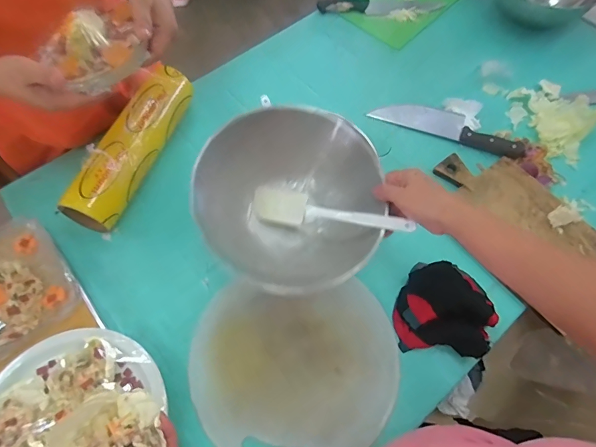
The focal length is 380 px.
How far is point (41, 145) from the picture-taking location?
706 mm

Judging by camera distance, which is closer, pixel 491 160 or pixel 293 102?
pixel 491 160

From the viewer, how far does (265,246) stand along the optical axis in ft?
1.76

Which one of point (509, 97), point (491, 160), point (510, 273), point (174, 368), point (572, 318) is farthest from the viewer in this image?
point (509, 97)

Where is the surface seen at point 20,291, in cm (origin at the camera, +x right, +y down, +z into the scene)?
(-41.8, 10.2, 56.7)

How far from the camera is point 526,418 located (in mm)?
768

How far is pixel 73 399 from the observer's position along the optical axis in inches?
19.55

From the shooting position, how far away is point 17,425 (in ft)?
1.55

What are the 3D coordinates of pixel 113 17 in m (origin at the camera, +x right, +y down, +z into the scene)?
(-0.253, -0.282, 0.517)

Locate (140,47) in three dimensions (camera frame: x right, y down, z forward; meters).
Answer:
(-0.200, -0.225, 0.480)

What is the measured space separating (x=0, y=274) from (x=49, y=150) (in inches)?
10.36

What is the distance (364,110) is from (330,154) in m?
0.29

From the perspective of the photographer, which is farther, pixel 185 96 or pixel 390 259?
pixel 185 96

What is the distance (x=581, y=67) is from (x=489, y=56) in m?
0.22

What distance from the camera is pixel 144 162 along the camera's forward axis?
0.67m

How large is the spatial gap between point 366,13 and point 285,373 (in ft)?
2.79

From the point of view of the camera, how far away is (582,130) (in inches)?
29.47

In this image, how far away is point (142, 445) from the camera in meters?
0.30

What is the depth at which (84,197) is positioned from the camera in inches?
23.27

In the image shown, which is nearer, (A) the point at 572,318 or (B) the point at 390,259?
(A) the point at 572,318

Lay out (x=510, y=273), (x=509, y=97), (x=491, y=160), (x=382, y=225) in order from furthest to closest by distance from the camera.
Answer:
(x=509, y=97)
(x=491, y=160)
(x=382, y=225)
(x=510, y=273)

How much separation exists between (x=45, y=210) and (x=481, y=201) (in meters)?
0.78

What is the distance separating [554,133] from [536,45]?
0.890 ft
